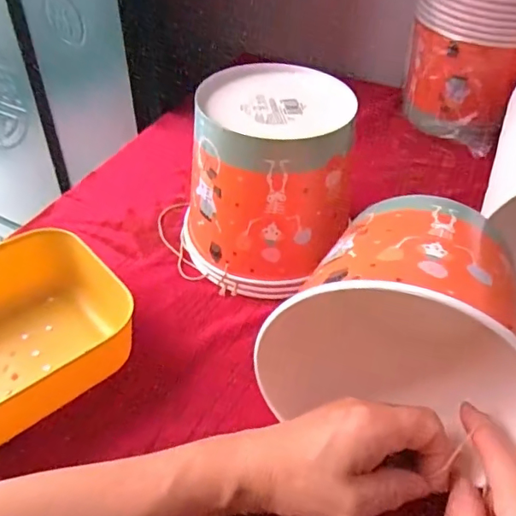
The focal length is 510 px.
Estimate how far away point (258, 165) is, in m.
0.39
